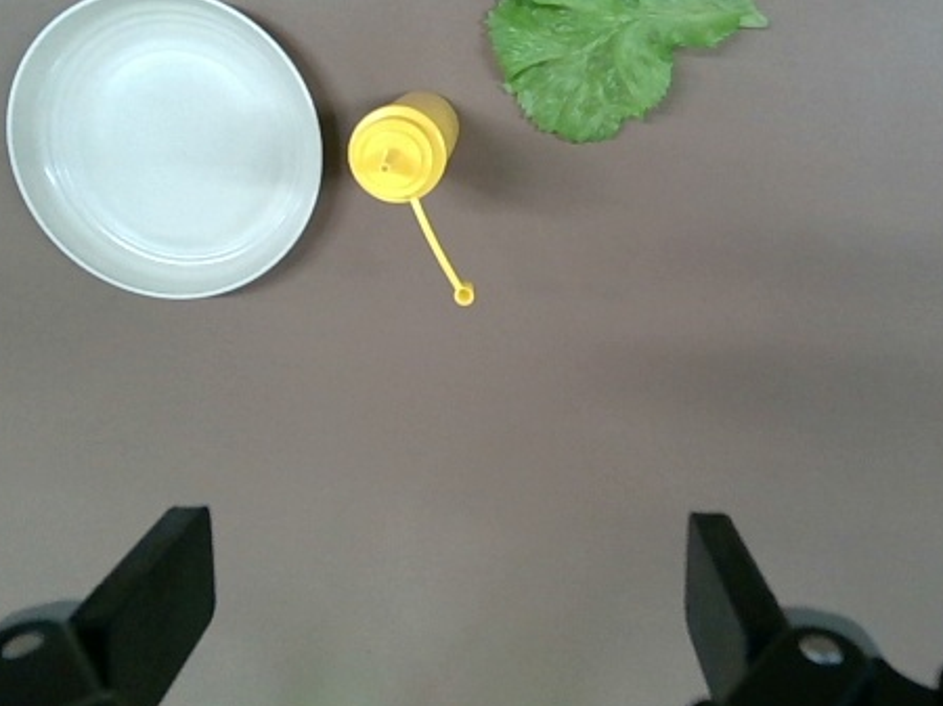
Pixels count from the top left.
- How far is the leaf at (585, 38) from the end of the gripper fingers?
[A] 23 inches [B] 16 inches
- [B] 16 inches
